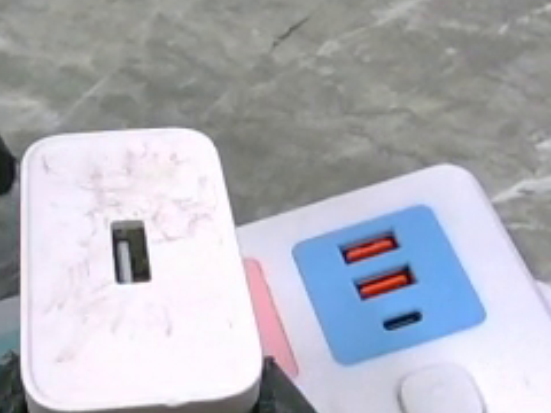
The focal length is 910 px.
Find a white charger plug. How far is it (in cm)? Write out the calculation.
Pixel: (141, 338)
Edges: (21, 367), (259, 352)
Size in pixels = √((259 - 21)² + (367 - 352)²) = 238 px
True size ≈ 3.1 cm
Distance = focal length × true size / size in pixels = 910 × 3.1 / 238 = 11.9 cm
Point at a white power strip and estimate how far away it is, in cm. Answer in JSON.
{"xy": [533, 407], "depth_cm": 18.1}
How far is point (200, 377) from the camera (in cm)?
11.5
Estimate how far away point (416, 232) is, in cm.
20.7
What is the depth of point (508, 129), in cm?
25.6
